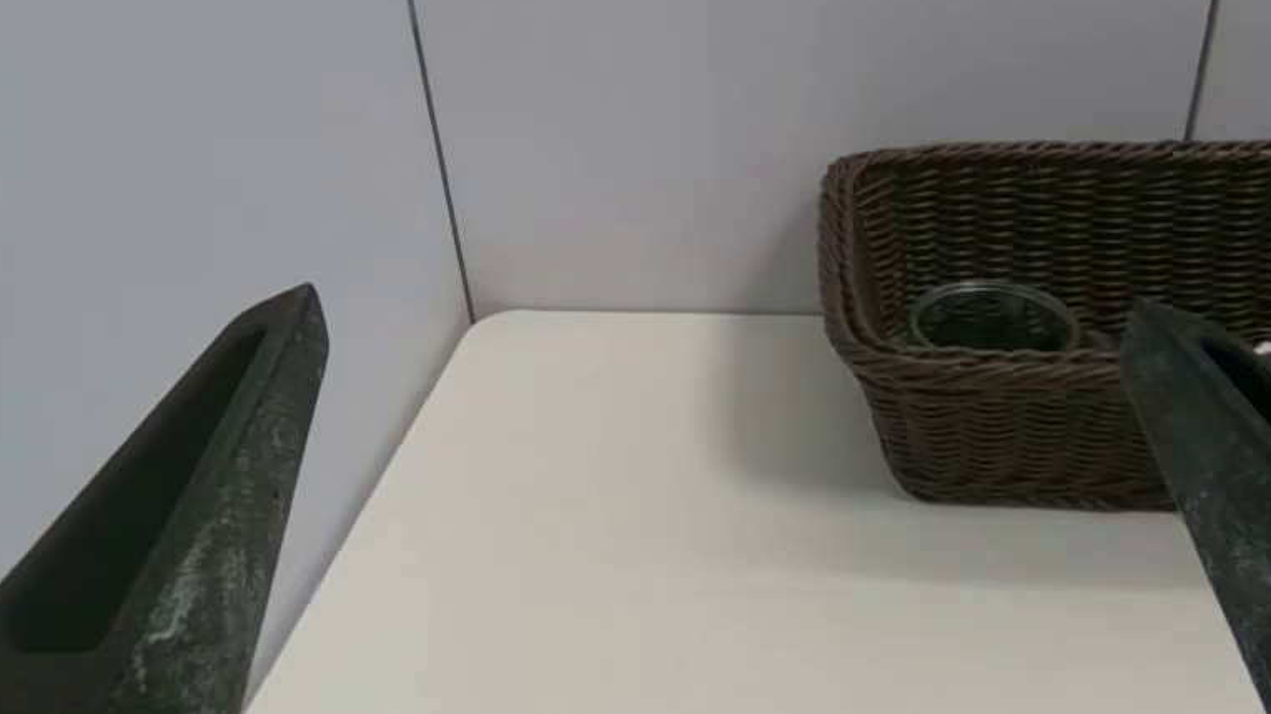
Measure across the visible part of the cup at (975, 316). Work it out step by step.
Actual size ≈ 7.6 cm
Edge pixels: (909, 316), (1073, 316)
Size in pixels = 1073 - 909 = 164 px
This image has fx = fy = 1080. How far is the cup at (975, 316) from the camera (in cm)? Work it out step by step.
Depth = focal length × actual size / size in pixels = 1080 × 7.6 / 164 = 50.0 cm
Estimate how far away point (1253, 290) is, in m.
0.550
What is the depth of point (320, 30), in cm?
48.2
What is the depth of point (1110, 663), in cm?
40.3
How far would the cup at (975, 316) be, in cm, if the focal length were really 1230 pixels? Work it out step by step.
Depth = focal length × actual size / size in pixels = 1230 × 7.6 / 164 = 57.0 cm
